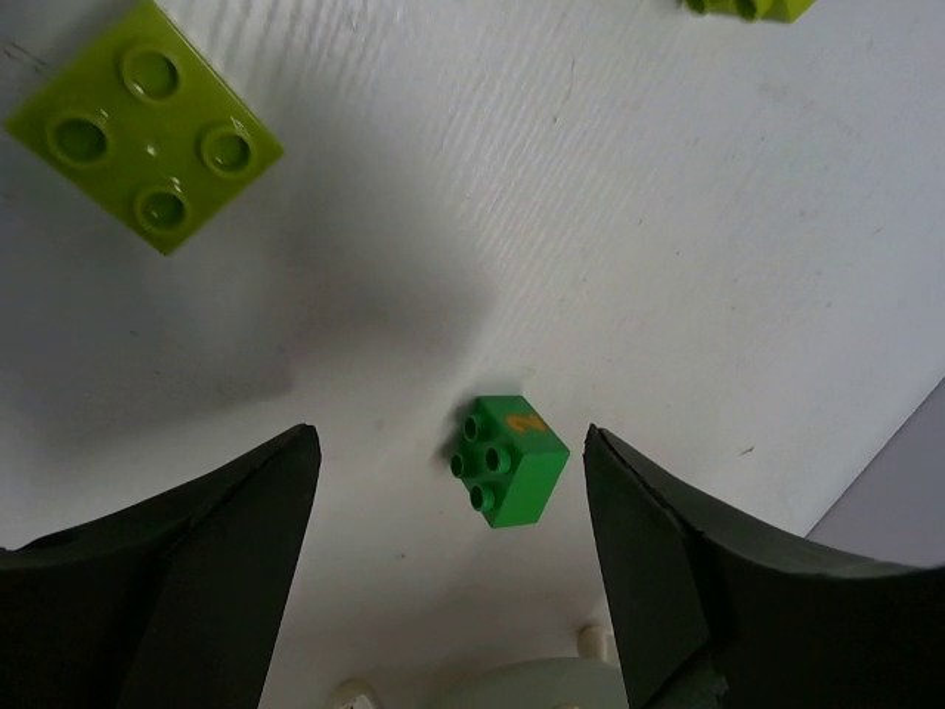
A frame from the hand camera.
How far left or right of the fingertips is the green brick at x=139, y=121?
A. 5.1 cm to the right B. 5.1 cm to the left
B. 5.1 cm to the left

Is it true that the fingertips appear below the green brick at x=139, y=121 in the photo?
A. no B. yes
B. yes

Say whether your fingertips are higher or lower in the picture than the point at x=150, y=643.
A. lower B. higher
B. higher

